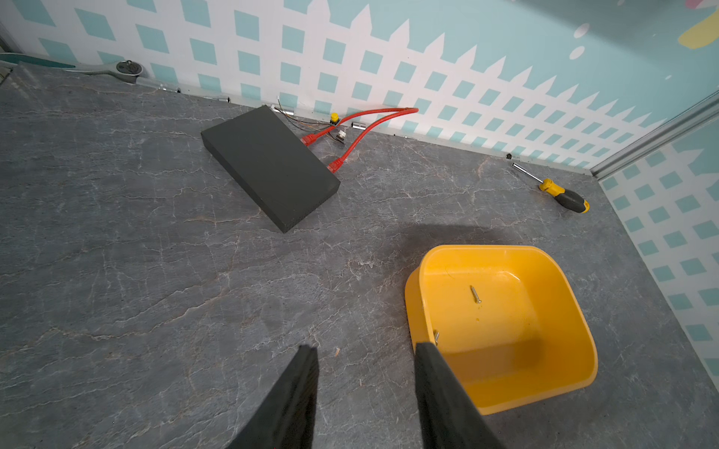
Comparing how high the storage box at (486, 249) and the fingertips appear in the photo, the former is higher.
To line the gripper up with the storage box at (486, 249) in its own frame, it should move 17 centimeters right and 10 centimeters down.
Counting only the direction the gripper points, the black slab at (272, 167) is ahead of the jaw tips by 26 centimeters.
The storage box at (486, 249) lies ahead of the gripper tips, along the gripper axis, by 22 centimeters.
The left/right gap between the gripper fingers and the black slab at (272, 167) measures 12 centimeters left.
